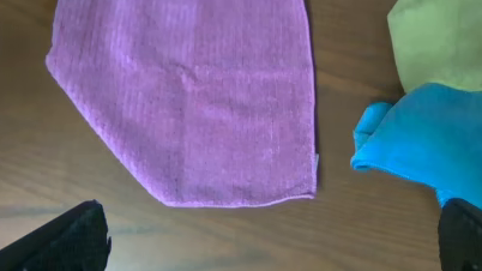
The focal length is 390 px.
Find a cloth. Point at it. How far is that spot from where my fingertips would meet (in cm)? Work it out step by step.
Where the fingertips would meet: at (266, 229), depth ≈ 9.5 cm
Cloth: at (181, 60), depth ≈ 43.5 cm
Forward = object depth - fingertip depth = 43.5 - 9.5 = 34.0 cm
Right of the fingertips ≈ -9.6 cm
Down from the fingertips ≈ -6.4 cm
Distance = sqrt(forward^2 + right^2 + down^2) = sqrt(34.0^2 + (-9.6)^2 + (-6.4)^2) = 35.9 cm
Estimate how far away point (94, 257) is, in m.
0.090
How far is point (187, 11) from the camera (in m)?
0.456
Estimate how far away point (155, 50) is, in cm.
43.8
